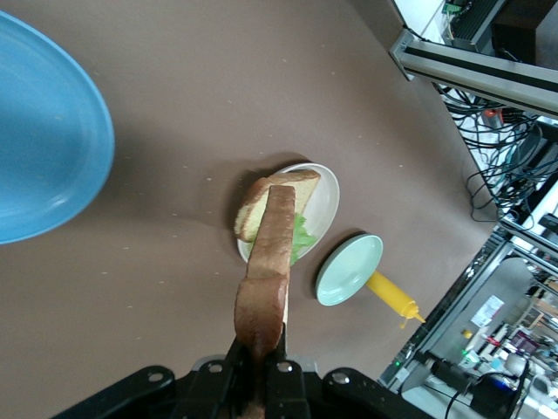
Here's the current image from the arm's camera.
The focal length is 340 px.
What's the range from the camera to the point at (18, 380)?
42.2 centimeters
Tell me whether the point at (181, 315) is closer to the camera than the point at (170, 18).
no
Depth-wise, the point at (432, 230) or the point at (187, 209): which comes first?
the point at (187, 209)
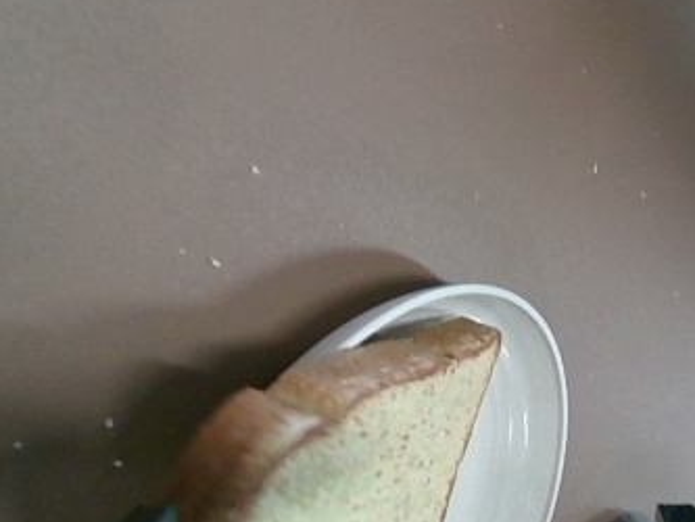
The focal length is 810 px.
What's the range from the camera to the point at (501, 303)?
27.9 centimeters
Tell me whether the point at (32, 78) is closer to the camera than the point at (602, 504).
yes
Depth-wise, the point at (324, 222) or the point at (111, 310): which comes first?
the point at (111, 310)
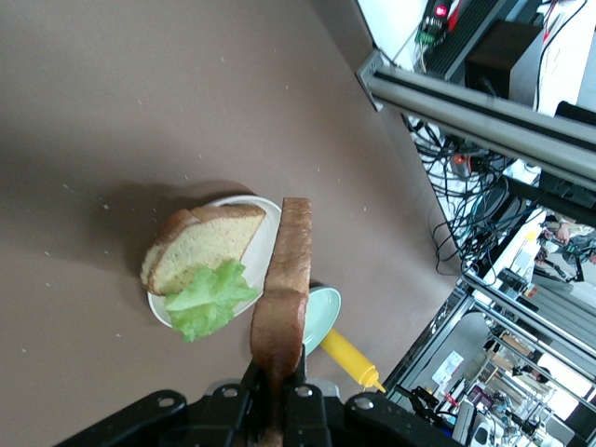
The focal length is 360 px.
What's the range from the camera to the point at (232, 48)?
33.5 centimeters
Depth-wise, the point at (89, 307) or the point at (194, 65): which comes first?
the point at (194, 65)
